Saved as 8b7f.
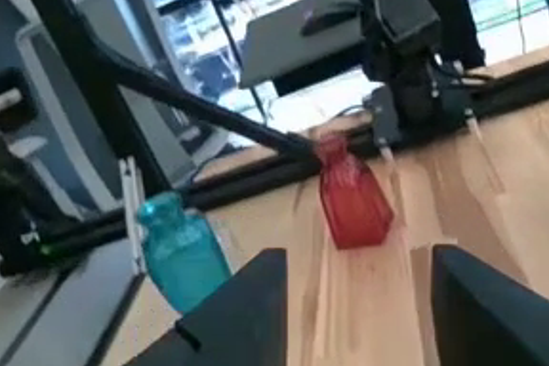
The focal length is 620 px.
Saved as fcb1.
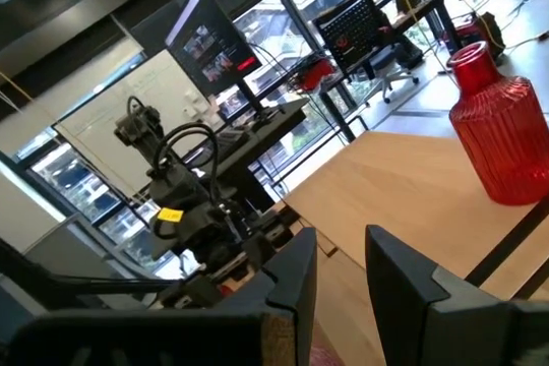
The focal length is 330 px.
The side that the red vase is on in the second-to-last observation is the right.
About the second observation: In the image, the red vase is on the right.
